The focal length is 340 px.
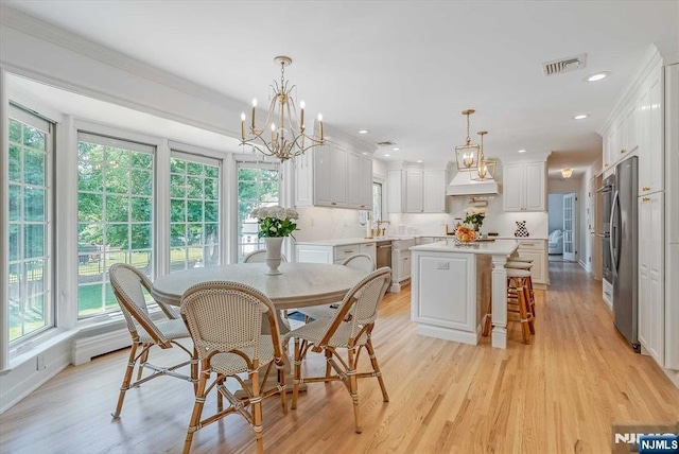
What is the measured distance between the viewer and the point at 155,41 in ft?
7.97

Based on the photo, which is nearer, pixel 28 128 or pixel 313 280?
pixel 313 280

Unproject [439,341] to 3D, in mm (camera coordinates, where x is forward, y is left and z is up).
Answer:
(3391, -1000, -1138)

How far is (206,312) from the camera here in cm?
160

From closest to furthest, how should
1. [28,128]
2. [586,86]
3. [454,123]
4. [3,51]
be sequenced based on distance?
[3,51] → [28,128] → [586,86] → [454,123]

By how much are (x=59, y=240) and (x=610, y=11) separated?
14.3ft

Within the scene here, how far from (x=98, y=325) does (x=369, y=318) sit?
254 centimetres

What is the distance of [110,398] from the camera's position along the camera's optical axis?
2268mm

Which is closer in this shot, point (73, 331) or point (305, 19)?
point (305, 19)

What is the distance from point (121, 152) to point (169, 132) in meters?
0.51

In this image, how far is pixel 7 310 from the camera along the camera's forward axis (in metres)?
2.14

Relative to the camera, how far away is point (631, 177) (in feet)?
9.95

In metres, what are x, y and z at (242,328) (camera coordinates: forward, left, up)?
(1.61, 0.46, -0.48)

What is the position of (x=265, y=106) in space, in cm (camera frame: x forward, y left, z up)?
(386, 84, 137)

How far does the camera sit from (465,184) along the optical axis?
22.3ft

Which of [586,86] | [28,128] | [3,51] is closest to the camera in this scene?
[3,51]

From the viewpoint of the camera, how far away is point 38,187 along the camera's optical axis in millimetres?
2715

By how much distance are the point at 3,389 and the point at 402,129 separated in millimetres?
4647

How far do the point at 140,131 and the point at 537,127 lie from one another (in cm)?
486

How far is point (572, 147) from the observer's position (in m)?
5.84

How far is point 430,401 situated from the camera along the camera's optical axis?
7.34 ft

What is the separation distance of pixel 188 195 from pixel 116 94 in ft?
4.92
